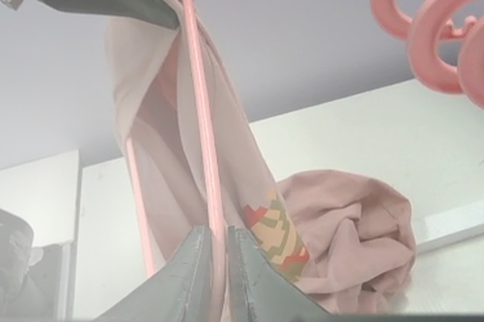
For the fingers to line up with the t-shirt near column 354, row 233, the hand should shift 12.8 cm right.
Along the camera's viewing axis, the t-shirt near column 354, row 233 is 49.1 cm out.
